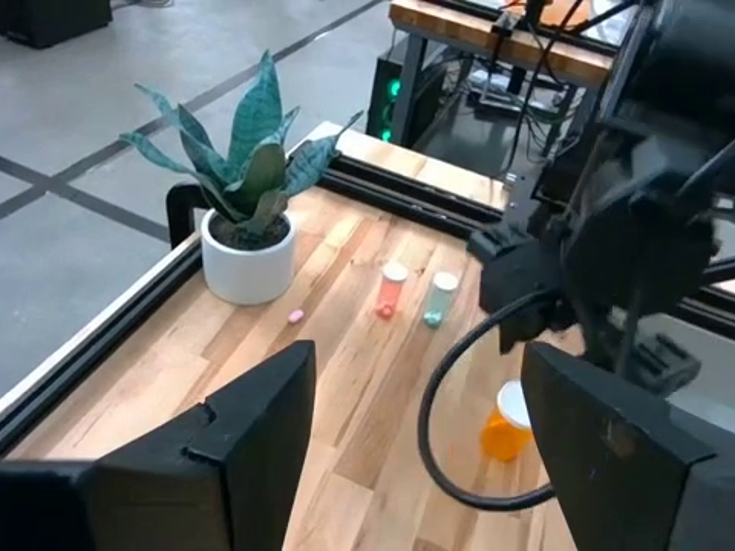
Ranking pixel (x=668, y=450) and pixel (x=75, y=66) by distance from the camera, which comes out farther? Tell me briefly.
It's pixel (x=75, y=66).
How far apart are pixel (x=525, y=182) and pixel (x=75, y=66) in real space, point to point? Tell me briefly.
About 2.86 m, straight-line.
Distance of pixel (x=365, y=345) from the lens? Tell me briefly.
Estimated at 0.53 m.
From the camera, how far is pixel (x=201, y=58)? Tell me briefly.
The camera is 3.03 m from pixel (x=201, y=58).
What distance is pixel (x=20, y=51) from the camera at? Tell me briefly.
It's roughly 2.74 m from the lens.
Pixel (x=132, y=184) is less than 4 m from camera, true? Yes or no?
Yes
